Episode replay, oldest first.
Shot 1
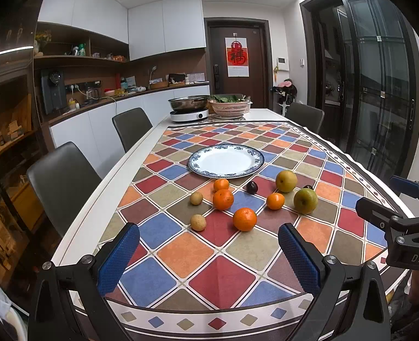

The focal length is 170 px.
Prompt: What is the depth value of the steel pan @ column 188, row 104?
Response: 93.8cm

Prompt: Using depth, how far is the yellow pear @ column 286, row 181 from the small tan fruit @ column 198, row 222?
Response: 19.8cm

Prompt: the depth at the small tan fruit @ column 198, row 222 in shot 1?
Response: 26.6cm

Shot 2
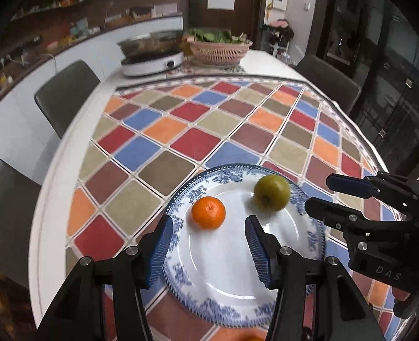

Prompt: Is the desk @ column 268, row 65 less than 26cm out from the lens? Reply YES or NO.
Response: NO

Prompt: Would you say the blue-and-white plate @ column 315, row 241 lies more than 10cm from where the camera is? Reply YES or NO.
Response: YES

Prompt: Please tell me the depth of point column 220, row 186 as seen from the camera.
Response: 23.3cm

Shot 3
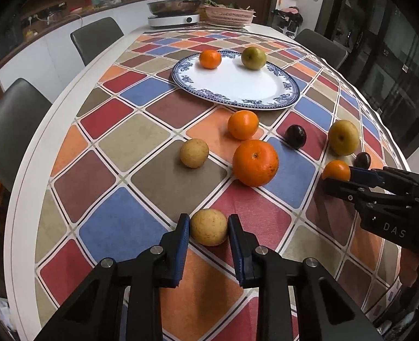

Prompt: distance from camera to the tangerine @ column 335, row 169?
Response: 14.0cm

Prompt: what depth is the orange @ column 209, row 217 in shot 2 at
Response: 18.1cm

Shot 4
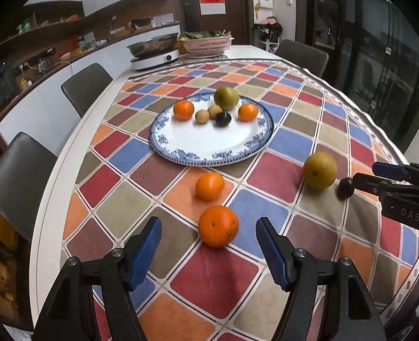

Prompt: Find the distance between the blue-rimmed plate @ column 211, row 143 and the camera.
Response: 26.0cm

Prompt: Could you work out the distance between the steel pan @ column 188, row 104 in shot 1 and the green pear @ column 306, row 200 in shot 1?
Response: 86.1cm

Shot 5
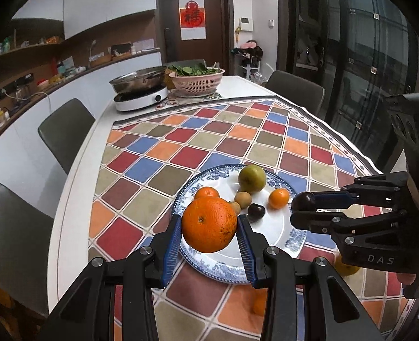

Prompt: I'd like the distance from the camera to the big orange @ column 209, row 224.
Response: 9.8cm

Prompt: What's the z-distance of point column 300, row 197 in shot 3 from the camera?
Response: 14.9cm

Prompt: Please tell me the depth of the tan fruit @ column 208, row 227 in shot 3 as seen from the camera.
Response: 10.5cm

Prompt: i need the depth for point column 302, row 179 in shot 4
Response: 20.8cm

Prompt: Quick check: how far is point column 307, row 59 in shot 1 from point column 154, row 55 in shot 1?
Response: 196.0cm

